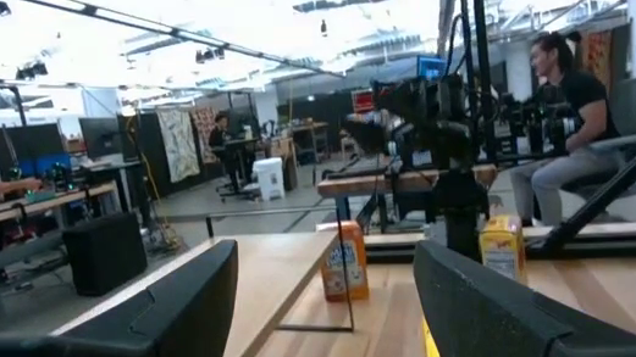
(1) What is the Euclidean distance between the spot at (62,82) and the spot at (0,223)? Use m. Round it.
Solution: 2.83 m
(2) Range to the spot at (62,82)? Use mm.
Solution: 5003 mm
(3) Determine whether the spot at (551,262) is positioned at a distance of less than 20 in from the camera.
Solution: No
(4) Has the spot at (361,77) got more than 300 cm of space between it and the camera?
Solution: Yes
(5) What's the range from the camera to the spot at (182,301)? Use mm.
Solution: 67 mm
